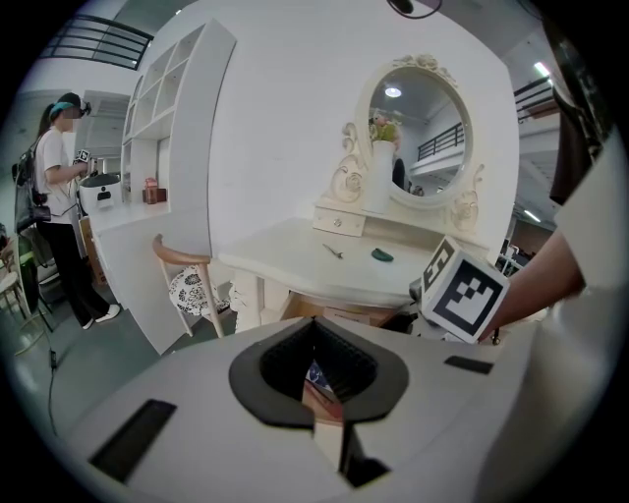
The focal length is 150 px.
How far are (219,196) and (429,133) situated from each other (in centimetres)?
108.0

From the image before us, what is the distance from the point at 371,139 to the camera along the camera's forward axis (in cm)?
43.6

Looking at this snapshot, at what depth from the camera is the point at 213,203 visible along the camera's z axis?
2.517ft

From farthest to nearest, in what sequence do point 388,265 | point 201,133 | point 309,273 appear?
point 201,133, point 388,265, point 309,273

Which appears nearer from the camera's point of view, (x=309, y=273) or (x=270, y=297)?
(x=309, y=273)

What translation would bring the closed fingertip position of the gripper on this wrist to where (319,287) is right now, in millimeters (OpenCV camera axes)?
(3, 9, 116)

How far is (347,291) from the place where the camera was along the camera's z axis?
0.731 feet

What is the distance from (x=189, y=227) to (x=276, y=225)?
24.11 inches

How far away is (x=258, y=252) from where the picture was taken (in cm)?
28.7

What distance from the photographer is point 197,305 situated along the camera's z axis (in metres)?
0.48

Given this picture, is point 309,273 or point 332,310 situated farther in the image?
point 332,310

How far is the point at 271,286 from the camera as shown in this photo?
1.055ft

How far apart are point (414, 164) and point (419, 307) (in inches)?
23.79

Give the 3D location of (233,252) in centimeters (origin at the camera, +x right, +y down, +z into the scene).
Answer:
(-15.4, 1.1, 26.8)

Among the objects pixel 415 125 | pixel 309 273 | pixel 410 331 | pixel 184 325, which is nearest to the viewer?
pixel 410 331

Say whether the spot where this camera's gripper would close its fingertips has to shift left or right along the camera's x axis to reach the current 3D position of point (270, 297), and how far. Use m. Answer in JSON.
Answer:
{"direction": "left", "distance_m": 0.107}

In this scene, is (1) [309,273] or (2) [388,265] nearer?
(1) [309,273]

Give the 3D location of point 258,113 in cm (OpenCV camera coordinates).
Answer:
(-25.6, -64.1, 53.8)

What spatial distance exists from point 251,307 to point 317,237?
0.858 ft

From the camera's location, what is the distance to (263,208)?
0.69 meters

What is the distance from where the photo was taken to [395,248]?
0.45 m

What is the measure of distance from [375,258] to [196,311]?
658mm

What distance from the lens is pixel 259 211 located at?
0.70m

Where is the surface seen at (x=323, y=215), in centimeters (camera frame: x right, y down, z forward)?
(3.8, -10.8, 49.2)

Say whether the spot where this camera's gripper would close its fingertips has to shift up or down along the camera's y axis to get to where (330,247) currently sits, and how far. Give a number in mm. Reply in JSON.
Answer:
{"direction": "up", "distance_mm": 55}

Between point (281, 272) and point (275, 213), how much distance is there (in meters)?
0.51

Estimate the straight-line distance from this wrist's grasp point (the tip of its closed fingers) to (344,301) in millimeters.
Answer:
129
